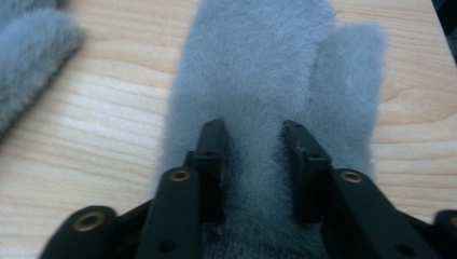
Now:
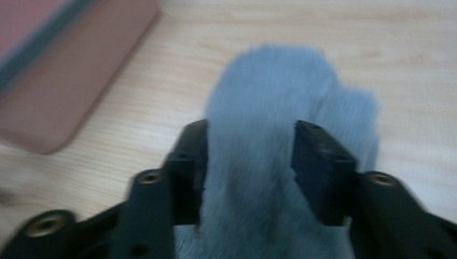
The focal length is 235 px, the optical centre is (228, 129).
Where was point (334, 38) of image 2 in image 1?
out of view
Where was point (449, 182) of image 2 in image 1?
[160, 79]
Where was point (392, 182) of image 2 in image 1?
on the gripper
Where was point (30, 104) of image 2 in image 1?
out of view
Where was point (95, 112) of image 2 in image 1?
out of view
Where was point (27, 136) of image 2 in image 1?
out of view
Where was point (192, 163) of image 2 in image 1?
on the gripper
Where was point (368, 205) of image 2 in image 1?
on the gripper
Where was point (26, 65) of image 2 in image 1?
out of view
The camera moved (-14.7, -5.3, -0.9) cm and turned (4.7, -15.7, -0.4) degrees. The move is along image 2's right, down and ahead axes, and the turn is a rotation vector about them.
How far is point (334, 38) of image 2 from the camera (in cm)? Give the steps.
In image 1: out of view, so can't triangulate
Estimated depth: about 24.4 cm
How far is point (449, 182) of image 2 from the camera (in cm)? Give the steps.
In image 1: (160, 79)
Lens distortion: small
Without the rotation = (160, 79) rotated by (-4.7, 15.7, 0.4) degrees = (227, 100)
Parallax in x = 227 - 449 = -222 px
Pixels from centre = 227 - 228 = -1 px
Depth = (focal length * move right - pixels from centre * move ahead) / parallax = (235 * (-14.7) - (-1) * (-0.9)) / (-222) = (-3454.5 - 0.9) / (-222) = -3455.4 / (-222) = 15.6 cm
